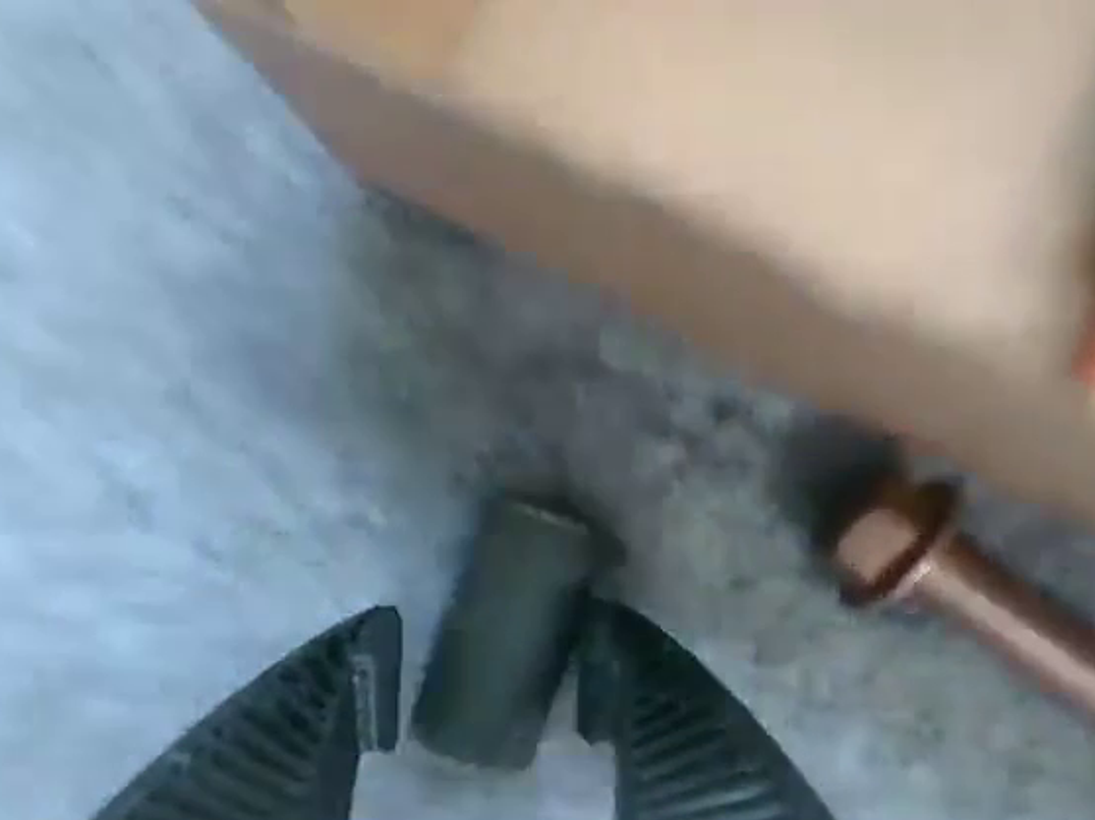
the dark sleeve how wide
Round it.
2 centimetres

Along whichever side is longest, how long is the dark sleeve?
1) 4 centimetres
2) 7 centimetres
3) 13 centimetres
1)

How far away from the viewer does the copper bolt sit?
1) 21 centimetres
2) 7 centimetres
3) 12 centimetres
3)

